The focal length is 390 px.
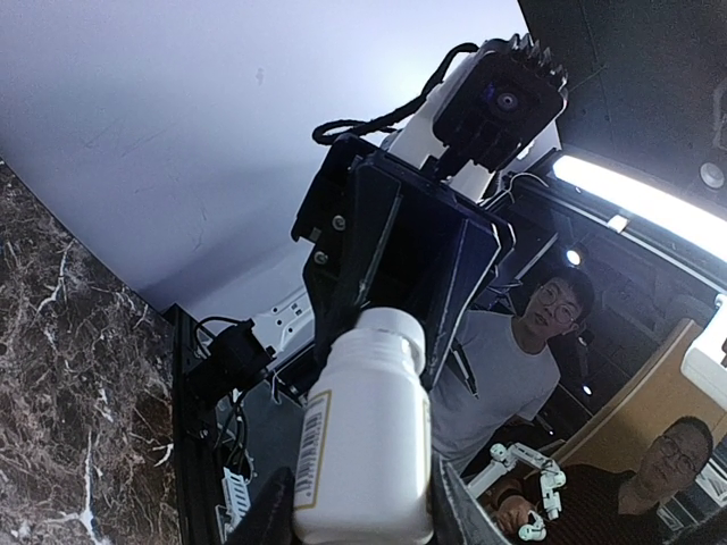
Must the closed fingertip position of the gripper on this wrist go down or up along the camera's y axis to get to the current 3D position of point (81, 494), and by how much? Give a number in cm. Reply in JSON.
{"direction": "down", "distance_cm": 14.1}

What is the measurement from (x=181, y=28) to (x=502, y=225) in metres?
0.58

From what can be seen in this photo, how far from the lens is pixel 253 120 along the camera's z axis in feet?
1.98

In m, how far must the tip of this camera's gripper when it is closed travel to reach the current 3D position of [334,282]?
0.10

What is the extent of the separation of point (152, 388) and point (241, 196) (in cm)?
35.9

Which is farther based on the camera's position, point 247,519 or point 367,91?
point 367,91

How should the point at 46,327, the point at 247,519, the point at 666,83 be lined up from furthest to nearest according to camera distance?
the point at 666,83
the point at 46,327
the point at 247,519

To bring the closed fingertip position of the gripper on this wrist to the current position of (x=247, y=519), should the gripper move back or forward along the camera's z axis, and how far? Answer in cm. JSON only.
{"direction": "back", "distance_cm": 2.7}

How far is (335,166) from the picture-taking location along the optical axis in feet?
0.57

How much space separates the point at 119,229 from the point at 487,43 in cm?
66.7

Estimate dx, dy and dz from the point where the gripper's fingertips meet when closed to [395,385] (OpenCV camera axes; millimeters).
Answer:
(8, -27, 1)

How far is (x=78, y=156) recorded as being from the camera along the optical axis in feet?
1.67

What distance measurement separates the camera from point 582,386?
4.40 m

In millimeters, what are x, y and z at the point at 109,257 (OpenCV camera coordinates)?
(-443, -30, 611)

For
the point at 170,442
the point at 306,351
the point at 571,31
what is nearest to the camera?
the point at 170,442

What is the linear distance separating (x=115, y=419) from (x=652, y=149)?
3.44 metres

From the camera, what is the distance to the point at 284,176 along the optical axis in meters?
0.67

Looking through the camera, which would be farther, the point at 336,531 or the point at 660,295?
the point at 660,295

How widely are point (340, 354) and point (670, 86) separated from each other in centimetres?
304.0

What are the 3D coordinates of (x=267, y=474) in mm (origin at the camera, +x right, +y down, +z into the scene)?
(-139, 321, 560)

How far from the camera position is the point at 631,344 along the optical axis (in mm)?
3330

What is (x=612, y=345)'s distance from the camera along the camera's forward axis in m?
3.63

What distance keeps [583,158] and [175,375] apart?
81.4 cm

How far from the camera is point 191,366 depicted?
57.8 centimetres

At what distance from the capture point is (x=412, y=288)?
190 mm

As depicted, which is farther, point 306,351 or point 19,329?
point 306,351

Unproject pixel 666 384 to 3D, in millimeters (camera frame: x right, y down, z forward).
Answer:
(1942, 687, 1817)
